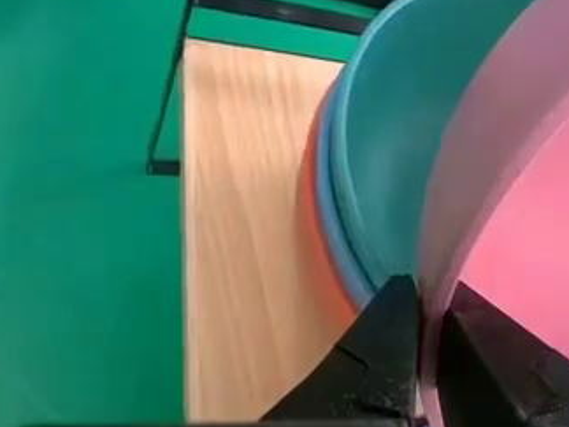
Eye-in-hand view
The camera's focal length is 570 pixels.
Find the depth of the surface at (51, 238). Give it in cm. Reply in plain English.
It's roughly 37.7 cm from the lens.
what depth is the surface at (58, 153) at
Give it in cm. Reply in plain English.
39.6 cm, roughly.
Which is at a greater distance from the camera, the surface at (260, 325) or the surface at (6, 357)? Reply in plain English.
The farther one is the surface at (6, 357).
Under 80 cm from the camera, the surface at (39, 324)?
yep
The surface at (320, 58) — depth (cm)? Reply in plain English.
Approximately 30.3 cm.
depth from camera for the surface at (37, 44)
Give it in cm. Reply in plain English.
It's roughly 41.9 cm from the lens.
Kindly provide the distance between the surface at (39, 324) and the surface at (51, 238). Give it in cm. Reply in plain English.
Approximately 5.3 cm.
